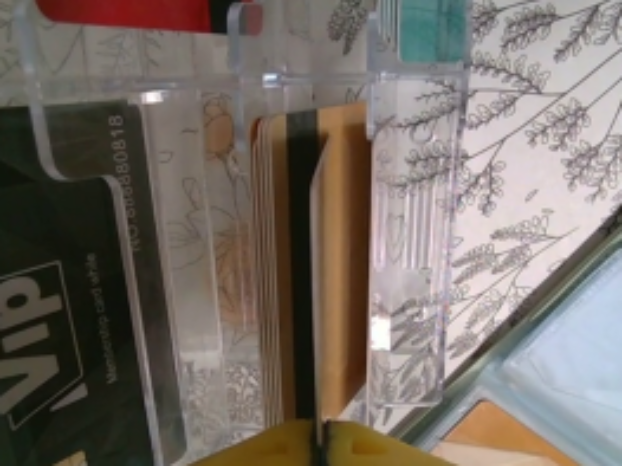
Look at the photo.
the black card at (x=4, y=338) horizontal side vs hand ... Left
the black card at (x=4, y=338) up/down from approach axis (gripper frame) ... Up: 20 mm
